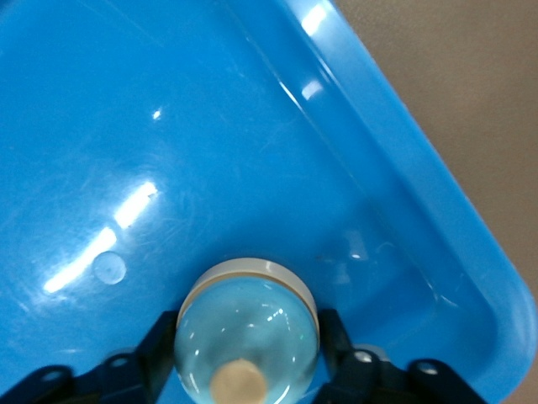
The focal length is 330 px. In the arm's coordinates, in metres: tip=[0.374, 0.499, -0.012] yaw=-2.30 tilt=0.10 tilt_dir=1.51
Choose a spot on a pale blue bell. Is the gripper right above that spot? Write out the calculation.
Pale blue bell: pixel (247, 328)
Going straight down, the gripper lands at: (249, 321)
Offset right in the picture ≈ 0.006 m
Offset up in the picture ≈ 0.027 m, after correcting for the viewing angle (in raw pixels, the point is below the landing spot)
Picture right, in the arm's axes = (cos(yaw), sin(yaw)) = (cos(-2.30), sin(-2.30)) = (-0.666, -0.746)
Picture up, in the arm's axes = (-sin(yaw), cos(yaw)) = (0.746, -0.666)
Move = offset right × picture right + offset up × picture up = 0.006 × (-0.666, -0.746) + 0.027 × (0.746, -0.666) = (0.016, -0.022) m
New position = tip + move = (0.374, 0.499) + (0.016, -0.022) = (0.390, 0.477) m
Length of the move = √(0.016² + (-0.022)²) = 0.027 m
Lined up (within 0.02 m)? 0.027 ≥ 0.02, so no
